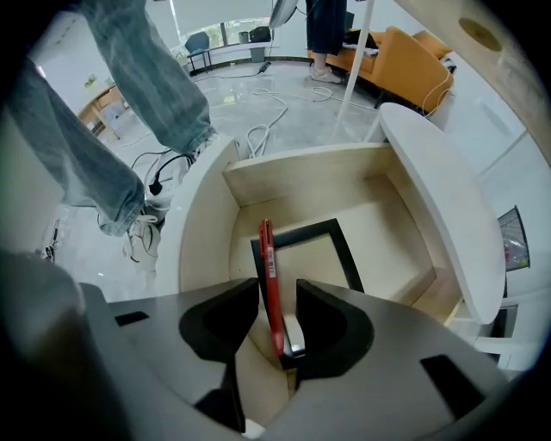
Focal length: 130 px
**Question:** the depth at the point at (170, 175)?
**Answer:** 30.6 cm

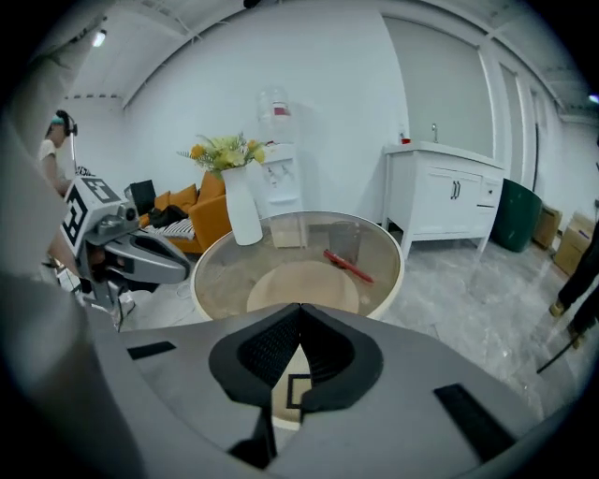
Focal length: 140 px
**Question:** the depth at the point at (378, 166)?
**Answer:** 109.1 cm

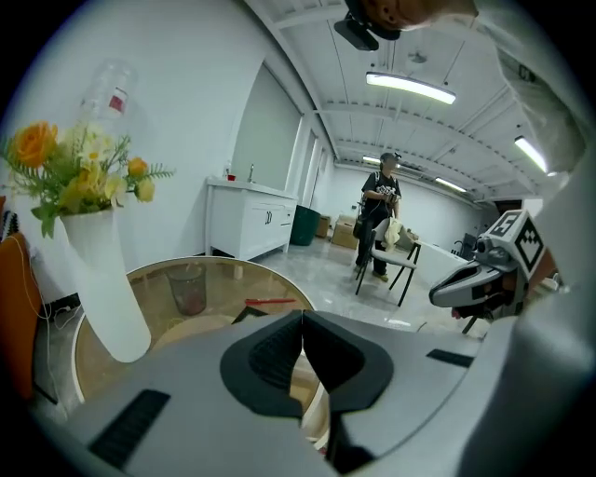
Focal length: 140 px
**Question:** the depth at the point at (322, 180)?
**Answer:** 425.4 cm

